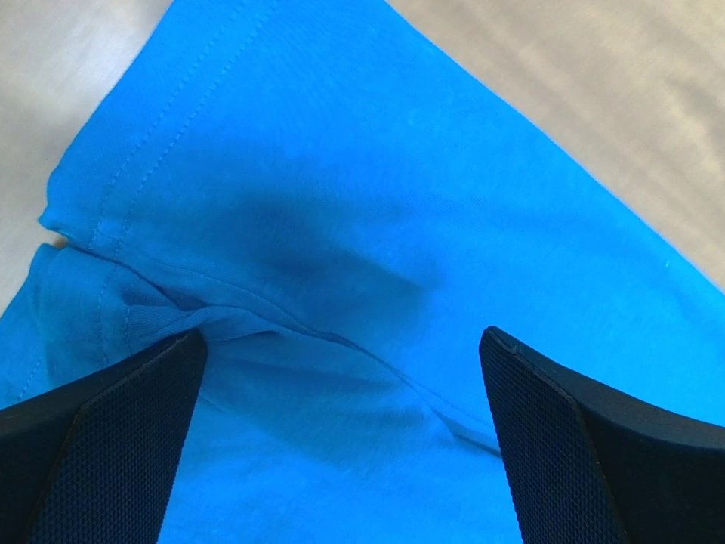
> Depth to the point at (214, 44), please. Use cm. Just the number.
14
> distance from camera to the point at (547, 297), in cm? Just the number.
19
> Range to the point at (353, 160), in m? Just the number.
0.15
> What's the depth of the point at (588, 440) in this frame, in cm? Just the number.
8
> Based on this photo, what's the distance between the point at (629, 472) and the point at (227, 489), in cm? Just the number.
14
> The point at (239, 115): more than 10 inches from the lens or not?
Nope.
